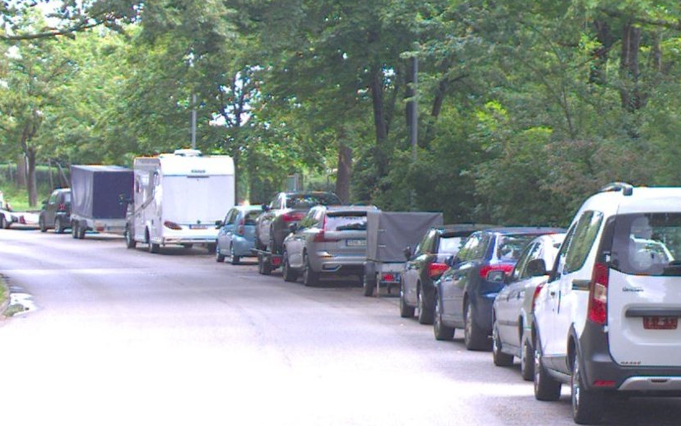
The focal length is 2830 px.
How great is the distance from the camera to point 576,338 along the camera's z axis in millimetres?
22867

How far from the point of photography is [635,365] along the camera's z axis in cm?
2086

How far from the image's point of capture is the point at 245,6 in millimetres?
57876

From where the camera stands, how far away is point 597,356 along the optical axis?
21.8m

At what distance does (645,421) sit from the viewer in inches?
874

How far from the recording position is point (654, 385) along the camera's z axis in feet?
68.2
